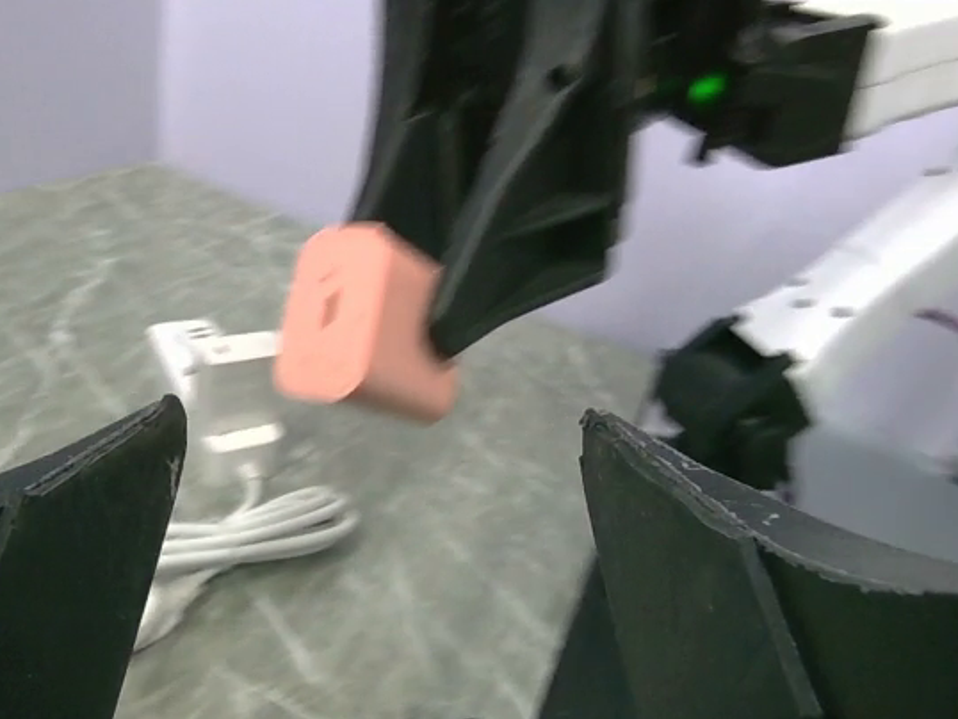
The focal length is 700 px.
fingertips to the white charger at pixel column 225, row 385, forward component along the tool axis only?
17 cm
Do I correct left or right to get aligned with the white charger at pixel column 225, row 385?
Left
